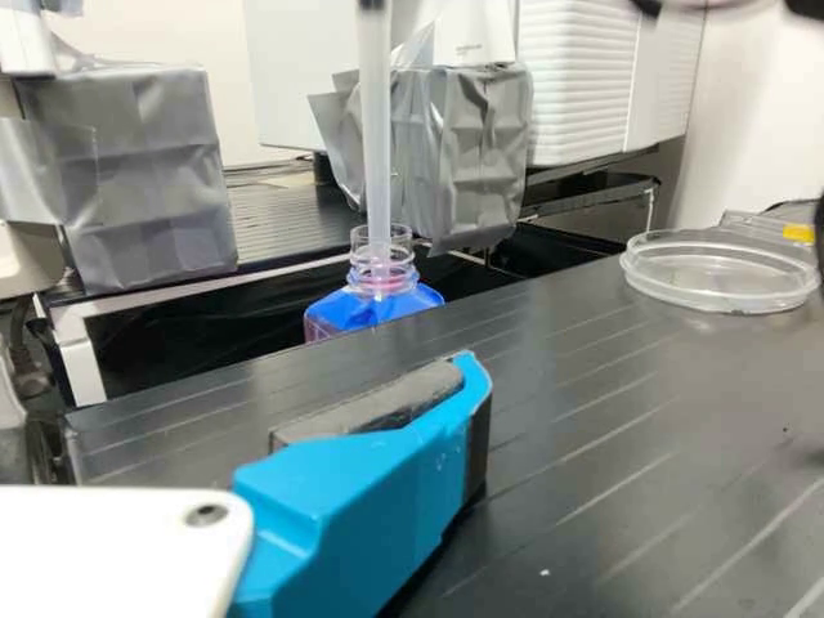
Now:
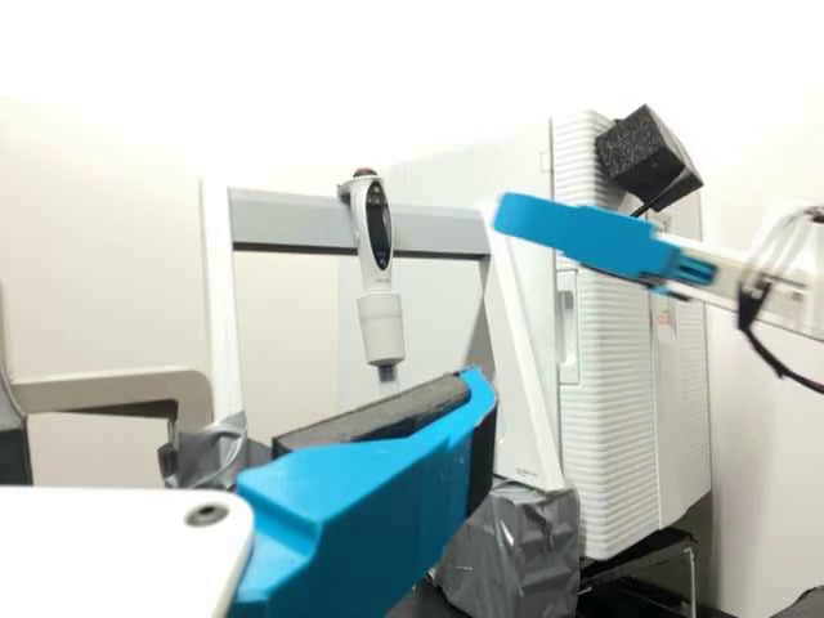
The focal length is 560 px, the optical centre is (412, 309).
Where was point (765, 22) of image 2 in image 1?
out of view
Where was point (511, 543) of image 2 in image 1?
[441, 126]
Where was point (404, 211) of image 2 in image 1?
out of view
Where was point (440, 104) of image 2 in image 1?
out of view
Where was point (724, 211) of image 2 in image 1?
out of view
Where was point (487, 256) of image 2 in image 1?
out of view
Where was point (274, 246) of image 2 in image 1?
out of view
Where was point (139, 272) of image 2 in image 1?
out of view
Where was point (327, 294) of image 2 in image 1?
out of view
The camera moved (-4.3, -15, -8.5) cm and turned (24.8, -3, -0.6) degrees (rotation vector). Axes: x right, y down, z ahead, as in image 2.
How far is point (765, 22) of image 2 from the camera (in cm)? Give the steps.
Same point in image 1: out of view, so can't triangulate
Depth by eye ≈ 72.3 cm
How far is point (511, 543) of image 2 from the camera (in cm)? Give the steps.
Same point in image 1: (441, 126)
Lens distortion: small
Without the rotation = (441, 126) rotated by (-24.8, 3, 0.6) degrees = (470, 375)
Disparity in y = 375 - 543 = -168 px
Pixels from centre = 375 - 309 = 66 px
Depth = (focal length * move down - pixels from centre * move ahead) / disparity = (560 * (-15) - 66 * (-8.5)) / (-168) = (-8400 - (-561)) / (-168) = -7839 / (-168) = 46.7 cm
